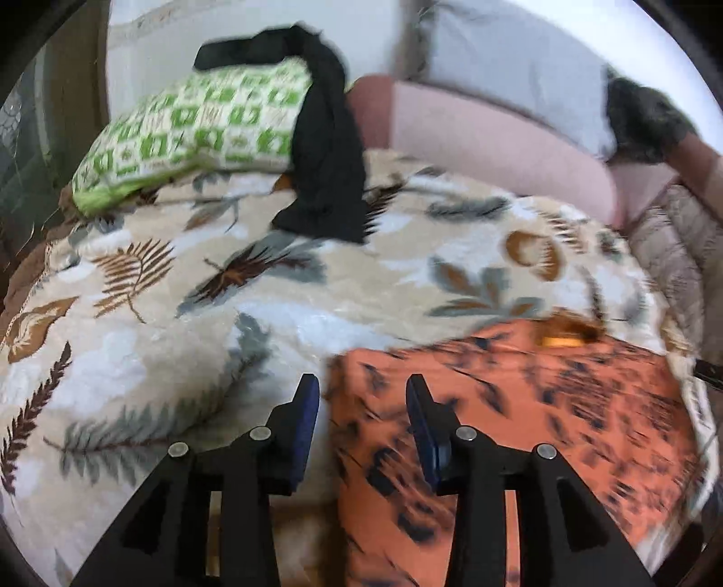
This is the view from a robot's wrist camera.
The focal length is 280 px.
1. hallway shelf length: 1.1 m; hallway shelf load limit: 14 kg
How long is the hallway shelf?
1.1 m
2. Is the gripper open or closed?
The gripper is open.
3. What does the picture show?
A black two-fingered gripper is over an orange floral fabric item on a leaf-print blanket, with pillows and a black cloth behind.
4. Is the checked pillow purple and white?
No, it's green and white.
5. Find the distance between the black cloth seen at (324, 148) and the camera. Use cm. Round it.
33 centimetres or so.
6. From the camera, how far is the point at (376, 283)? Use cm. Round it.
Somewhere near 28 centimetres.
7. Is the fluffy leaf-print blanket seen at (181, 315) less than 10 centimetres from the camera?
nope
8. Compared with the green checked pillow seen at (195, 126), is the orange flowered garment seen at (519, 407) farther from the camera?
nope
